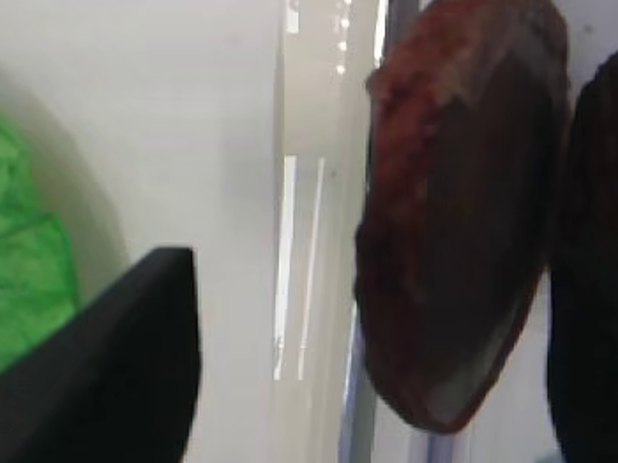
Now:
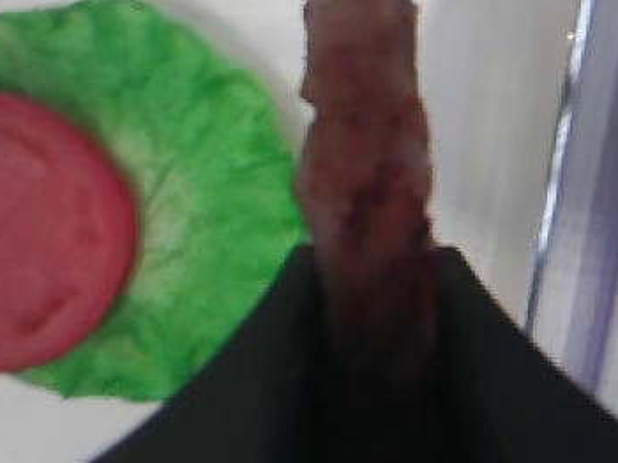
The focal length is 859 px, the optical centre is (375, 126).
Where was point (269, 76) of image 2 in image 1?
[38, 120]
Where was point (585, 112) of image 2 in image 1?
hidden
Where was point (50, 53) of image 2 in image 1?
out of view
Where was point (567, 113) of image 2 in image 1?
hidden
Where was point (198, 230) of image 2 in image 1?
out of view
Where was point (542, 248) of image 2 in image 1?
hidden
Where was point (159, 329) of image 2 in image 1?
out of view
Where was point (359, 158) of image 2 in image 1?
moved
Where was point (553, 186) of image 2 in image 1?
hidden
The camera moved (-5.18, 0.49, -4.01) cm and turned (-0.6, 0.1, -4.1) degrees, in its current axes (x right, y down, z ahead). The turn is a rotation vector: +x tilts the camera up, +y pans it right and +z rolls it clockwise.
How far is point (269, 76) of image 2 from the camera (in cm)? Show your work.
In image 1: (38, 120)
Lens distortion: small
Corrected for the turn = (38, 120) rotated by (0.6, -0.1, 4.1) degrees = (38, 87)
Parallax in x = 38 - 269 = -231 px
Pixels from centre = 38 - 375 = -337 px
Depth = (focal length * move right - pixels from centre * move ahead) / parallax = (859 * (-5.18) - (-337) * (-4.01)) / (-231) = (-4449.62 - 1351.37) / (-231) = -5800.99 / (-231) = 25.1 cm
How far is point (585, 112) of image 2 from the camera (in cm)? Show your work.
In image 1: hidden, so can't triangulate
Estimated depth ≈ 25.7 cm
